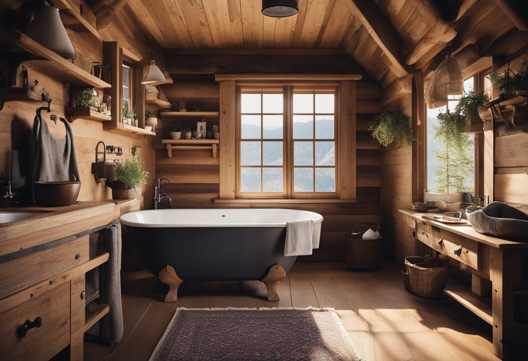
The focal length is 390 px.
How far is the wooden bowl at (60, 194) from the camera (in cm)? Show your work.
Edge pixels: (34, 194), (79, 192)
Real size: about 26.7 cm
Apparent size = sqrt((79 - 34)^2 + (194 - 192)^2) = 45 px
Depth = focal length * real size / apparent size = 390 * 26.7 / 45 = 231.4 cm
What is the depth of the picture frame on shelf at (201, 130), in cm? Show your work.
Edge pixels: (201, 121), (201, 138)
Real size: about 21.5 cm
Apparent size = 138 - 121 = 17 px
Depth = focal length * real size / apparent size = 390 * 21.5 / 17 = 493.2 cm
